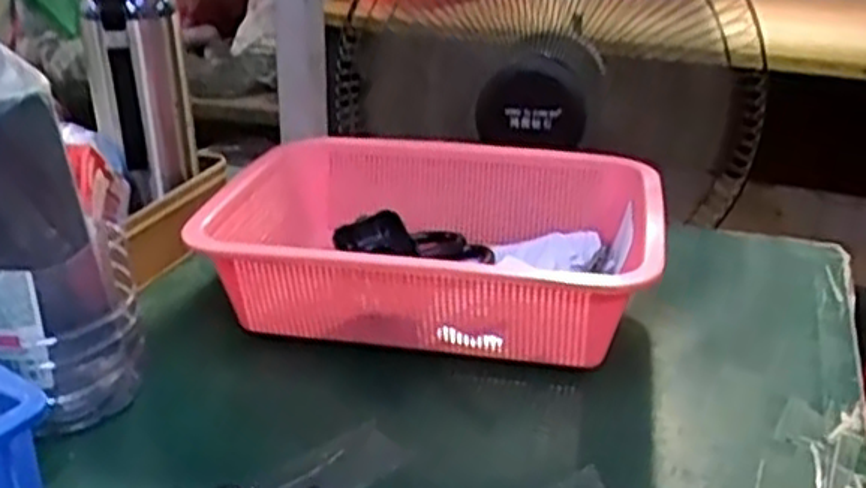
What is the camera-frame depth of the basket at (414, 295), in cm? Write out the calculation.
Edges: (187, 221), (664, 270)
Actual size parallel to the image plane ≈ 34.5 cm
Size in pixels = √((664 - 187)² + (270 - 221)²) = 480 px
Focal length ≈ 900 px
Depth = focal length · actual size / size in pixels = 900 · 34.5 / 480 = 64.7 cm
